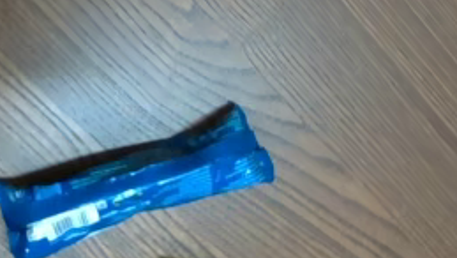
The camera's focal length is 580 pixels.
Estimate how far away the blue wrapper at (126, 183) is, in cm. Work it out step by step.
Physical span ≈ 18.1 cm
Endpoints: (7, 226), (255, 137)
Span in the image = sqrt((255 - 7)^2 + (226 - 137)^2) = 263 px
Distance = focal length * physical span / span in the image = 580 * 18.1 / 263 = 39.9 cm
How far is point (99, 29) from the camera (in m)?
0.405
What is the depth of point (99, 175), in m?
0.394
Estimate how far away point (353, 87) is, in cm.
46.6
